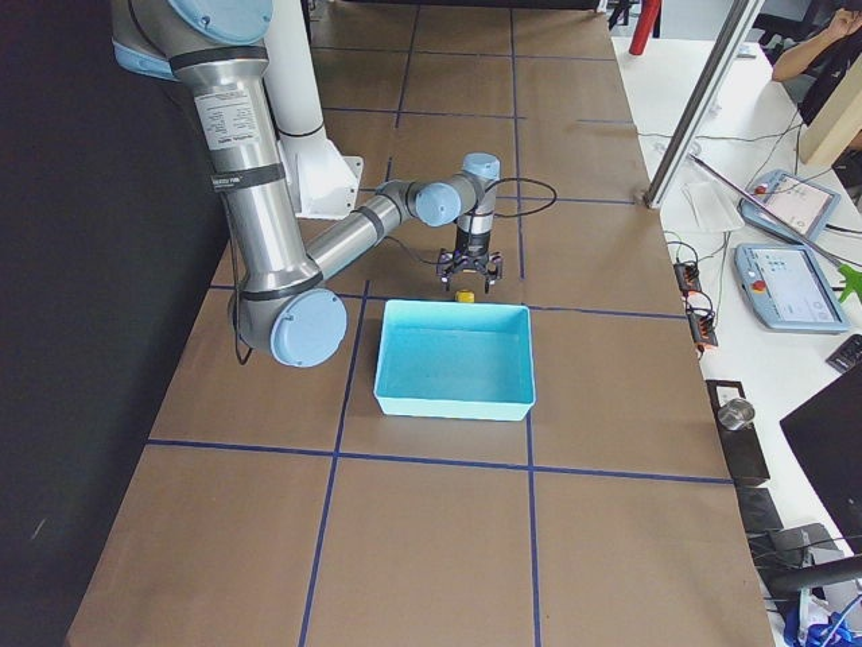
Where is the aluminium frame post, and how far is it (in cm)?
(738, 22), 102.1 cm
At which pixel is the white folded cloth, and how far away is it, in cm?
(706, 205), 158.9 cm
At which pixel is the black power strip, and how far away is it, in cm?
(703, 334), 127.7 cm
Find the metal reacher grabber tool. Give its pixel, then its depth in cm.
(849, 276), 133.3 cm
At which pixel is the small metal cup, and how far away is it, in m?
(734, 414), 1.082 m
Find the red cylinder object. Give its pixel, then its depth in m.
(645, 20), 2.019 m
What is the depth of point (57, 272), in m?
0.857
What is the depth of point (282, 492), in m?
0.980
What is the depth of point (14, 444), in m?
0.804
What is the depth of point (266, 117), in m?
0.628
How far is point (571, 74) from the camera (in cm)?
185.6
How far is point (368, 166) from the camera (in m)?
1.546
